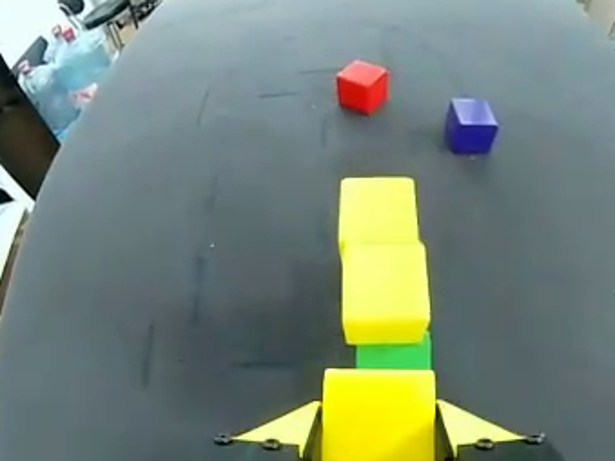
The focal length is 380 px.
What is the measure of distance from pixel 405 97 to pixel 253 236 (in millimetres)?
179

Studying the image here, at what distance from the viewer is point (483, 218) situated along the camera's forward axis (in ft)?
0.784

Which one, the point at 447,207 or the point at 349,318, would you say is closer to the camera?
the point at 349,318

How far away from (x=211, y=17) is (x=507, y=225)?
465 millimetres

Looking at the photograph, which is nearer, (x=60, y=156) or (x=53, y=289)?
(x=53, y=289)

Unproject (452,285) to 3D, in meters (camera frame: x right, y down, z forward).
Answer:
(0.088, 0.033, 0.218)

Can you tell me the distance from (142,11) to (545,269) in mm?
2328

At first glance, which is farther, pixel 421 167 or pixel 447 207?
pixel 421 167

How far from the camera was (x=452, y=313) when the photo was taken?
8.23 inches

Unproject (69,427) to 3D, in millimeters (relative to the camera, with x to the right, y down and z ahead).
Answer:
(-175, 129, 205)

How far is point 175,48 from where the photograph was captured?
1.416ft

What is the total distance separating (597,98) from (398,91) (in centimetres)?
21.5

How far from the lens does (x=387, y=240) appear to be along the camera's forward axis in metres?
0.139

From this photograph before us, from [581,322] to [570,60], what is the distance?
0.319 meters

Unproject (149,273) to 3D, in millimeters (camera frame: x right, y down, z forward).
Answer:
(-114, 28, 257)

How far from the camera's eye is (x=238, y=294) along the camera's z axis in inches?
9.34

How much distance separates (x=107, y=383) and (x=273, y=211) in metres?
0.167

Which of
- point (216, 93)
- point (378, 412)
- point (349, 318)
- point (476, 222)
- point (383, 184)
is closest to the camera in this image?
point (378, 412)

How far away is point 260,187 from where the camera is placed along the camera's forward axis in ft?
0.919

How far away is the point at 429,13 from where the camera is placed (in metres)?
0.397

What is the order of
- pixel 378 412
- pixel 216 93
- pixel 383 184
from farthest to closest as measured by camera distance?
pixel 216 93 > pixel 383 184 > pixel 378 412

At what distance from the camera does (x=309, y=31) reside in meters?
0.397

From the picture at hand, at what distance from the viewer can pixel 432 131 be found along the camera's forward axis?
0.944 ft
